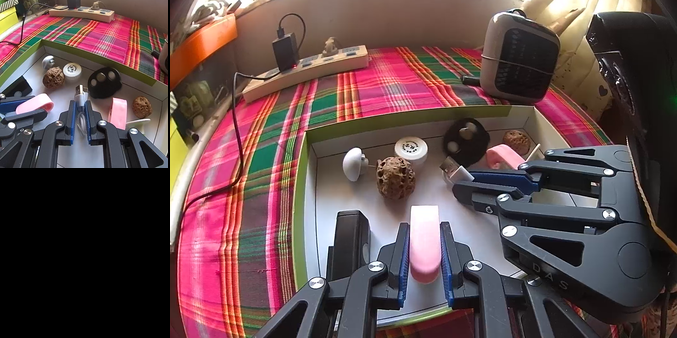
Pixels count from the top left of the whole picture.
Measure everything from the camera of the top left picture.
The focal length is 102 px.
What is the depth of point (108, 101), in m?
0.13
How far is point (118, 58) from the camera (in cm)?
18.1
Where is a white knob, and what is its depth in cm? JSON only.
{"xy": [47, 63], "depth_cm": 15.2}
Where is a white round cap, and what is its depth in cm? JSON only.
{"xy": [72, 71], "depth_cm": 14.1}
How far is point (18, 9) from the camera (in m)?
0.42
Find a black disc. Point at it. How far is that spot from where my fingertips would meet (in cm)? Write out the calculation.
Where the fingertips would meet: at (79, 106), depth ≈ 12.9 cm
Black disc: at (104, 83), depth ≈ 12.5 cm
Ahead = object depth - fingertip depth = 12.5 - 12.9 = -0.4 cm
Right of the fingertips ≈ 3.0 cm
Down from the fingertips ≈ -3.0 cm
Straight-line distance = √(ahead² + right² + down²) = √((-0.4)² + 3.0² + (-3.0)²) = 4.3 cm
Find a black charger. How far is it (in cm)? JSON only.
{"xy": [73, 0], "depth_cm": 29.0}
